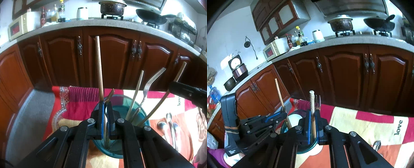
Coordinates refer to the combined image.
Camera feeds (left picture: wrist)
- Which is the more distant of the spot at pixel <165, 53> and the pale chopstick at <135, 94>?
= spot at pixel <165, 53>
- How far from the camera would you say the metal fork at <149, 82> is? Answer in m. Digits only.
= 0.138
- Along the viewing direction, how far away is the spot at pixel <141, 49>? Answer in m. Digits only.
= 0.563
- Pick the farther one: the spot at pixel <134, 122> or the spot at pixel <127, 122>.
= spot at pixel <134, 122>
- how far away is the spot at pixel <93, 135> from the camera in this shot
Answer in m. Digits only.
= 0.067
